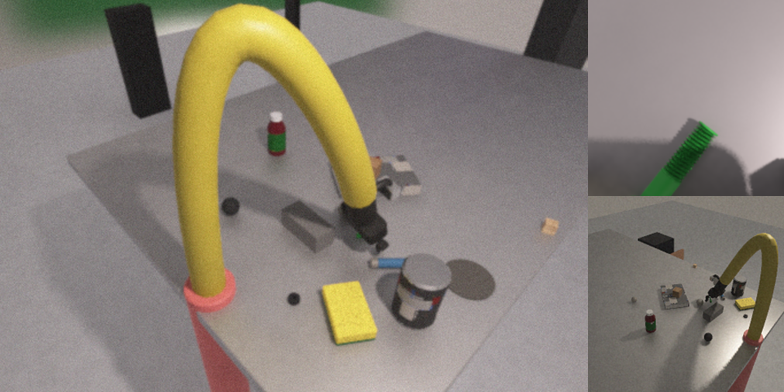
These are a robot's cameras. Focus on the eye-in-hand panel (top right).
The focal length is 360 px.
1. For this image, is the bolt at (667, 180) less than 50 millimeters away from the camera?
nope
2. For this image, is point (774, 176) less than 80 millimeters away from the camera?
nope
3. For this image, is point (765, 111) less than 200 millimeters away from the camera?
yep
